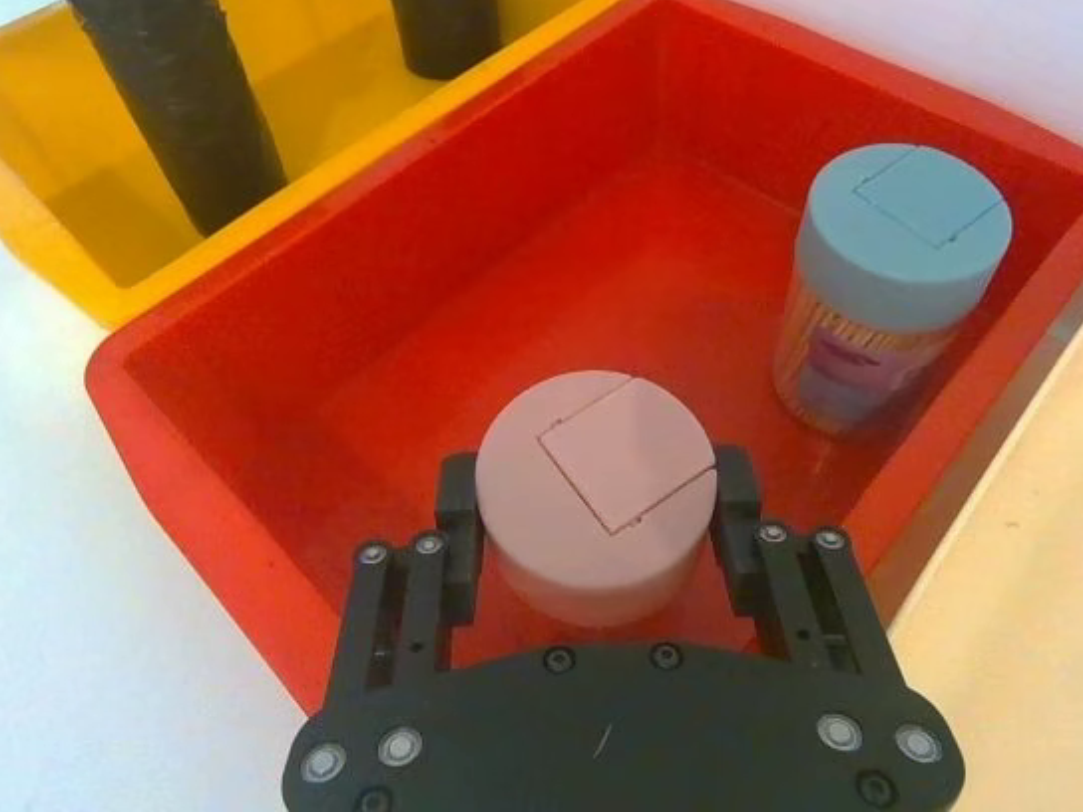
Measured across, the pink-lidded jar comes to 4.8 centimeters.
